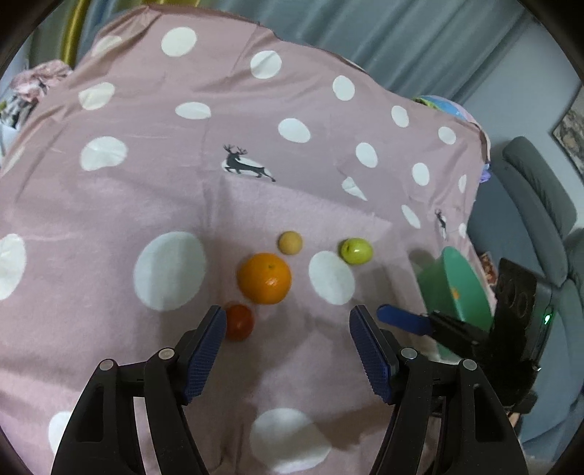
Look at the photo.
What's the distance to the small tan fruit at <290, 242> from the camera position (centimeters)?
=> 24.1 centimeters
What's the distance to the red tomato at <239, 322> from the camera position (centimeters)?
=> 16.5 centimeters
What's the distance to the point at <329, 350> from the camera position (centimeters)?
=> 21.1 centimeters
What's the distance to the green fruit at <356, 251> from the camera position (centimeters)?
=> 27.2 centimeters
